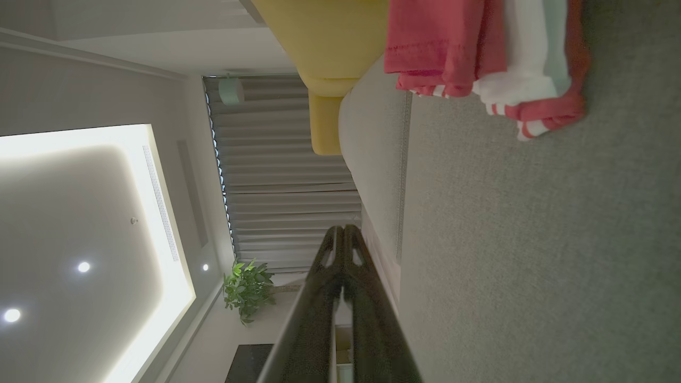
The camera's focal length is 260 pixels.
Please compare the spot at pixel (607, 155) and the spot at pixel (79, 45) and say which is nearer to the camera. the spot at pixel (607, 155)
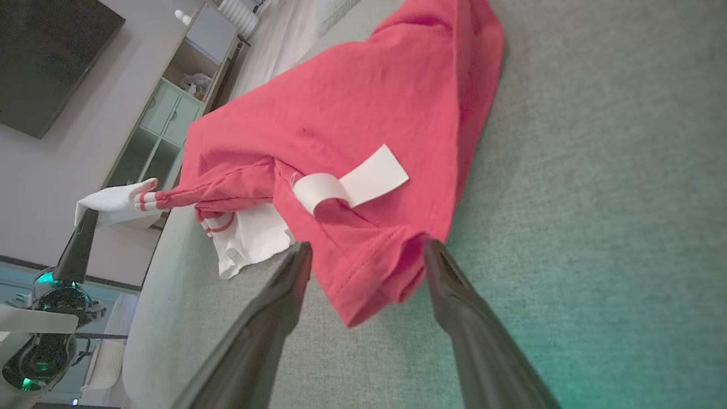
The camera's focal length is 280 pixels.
Please compare the spot at pixel (243, 289) and the spot at pixel (661, 224) and say which is nearer to the camera. the spot at pixel (661, 224)
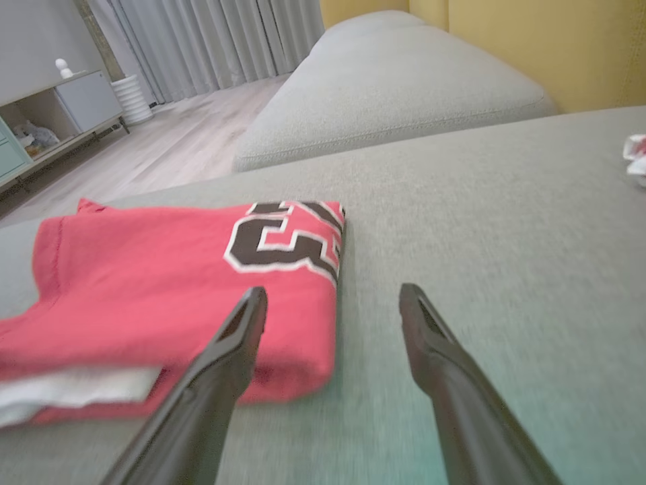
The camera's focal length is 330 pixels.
Please compare the spot at pixel (642, 454) and the spot at pixel (145, 50) and say which is nearer to the camera. the spot at pixel (642, 454)
